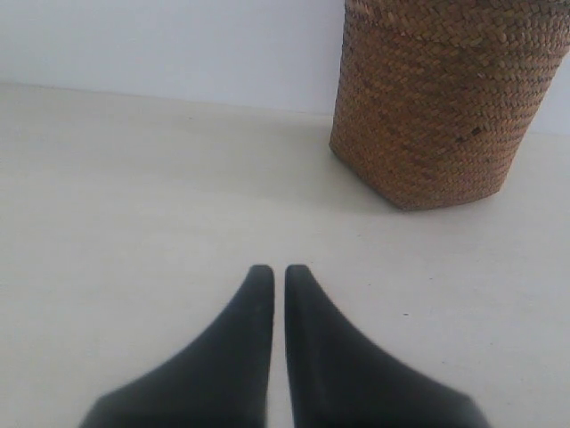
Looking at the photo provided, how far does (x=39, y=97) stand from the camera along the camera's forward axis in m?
0.609

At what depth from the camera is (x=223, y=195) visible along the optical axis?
47.0 centimetres

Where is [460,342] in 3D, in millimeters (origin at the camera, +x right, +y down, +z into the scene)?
(139, 116, 346)

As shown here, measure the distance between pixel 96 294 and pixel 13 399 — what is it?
0.089 metres

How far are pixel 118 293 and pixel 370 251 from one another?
229 mm

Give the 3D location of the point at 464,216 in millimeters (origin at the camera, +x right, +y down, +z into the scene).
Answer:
(203, 25, 494)

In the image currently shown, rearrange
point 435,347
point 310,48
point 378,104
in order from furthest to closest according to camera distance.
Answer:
point 310,48 → point 378,104 → point 435,347

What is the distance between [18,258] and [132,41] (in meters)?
0.359

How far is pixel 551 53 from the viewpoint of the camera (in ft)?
1.301

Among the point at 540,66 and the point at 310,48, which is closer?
the point at 540,66

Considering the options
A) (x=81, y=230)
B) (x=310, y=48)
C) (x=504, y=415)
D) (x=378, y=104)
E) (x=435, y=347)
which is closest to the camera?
(x=504, y=415)

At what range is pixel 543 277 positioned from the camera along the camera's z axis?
1.389 feet

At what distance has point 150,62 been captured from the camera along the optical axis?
0.625m

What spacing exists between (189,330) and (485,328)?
0.781 ft

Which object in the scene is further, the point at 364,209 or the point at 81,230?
the point at 364,209

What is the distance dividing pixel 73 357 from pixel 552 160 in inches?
25.64

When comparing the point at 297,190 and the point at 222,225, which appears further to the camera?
the point at 297,190

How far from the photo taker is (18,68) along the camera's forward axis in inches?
24.46

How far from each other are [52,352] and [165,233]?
13.9 cm

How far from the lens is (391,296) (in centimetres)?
37.9

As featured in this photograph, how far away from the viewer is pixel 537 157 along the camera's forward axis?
643 mm

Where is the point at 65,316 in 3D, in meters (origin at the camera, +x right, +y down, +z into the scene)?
(-0.159, 0.089, 0.322)

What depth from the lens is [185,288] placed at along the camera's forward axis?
35.7 centimetres
